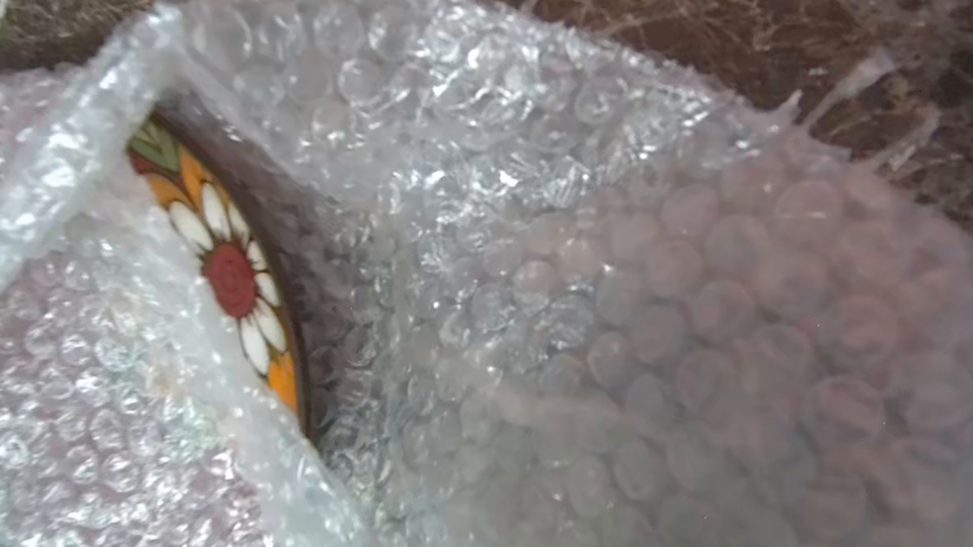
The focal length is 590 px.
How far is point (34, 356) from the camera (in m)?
0.142
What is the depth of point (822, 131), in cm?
13.7
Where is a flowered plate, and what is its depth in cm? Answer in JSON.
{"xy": [231, 256], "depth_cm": 14.3}
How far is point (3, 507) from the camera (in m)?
0.138
